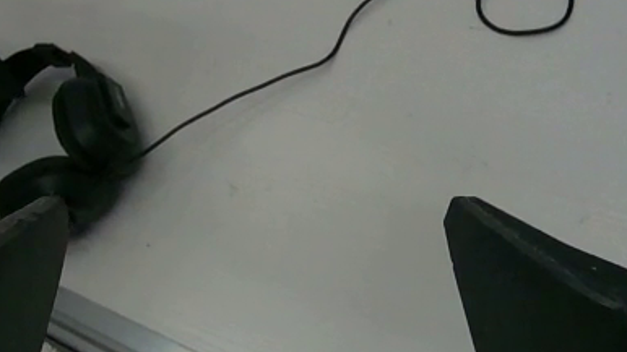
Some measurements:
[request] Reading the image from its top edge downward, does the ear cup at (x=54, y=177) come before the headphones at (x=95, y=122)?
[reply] no
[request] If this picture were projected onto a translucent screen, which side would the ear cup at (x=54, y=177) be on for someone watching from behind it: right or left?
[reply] right
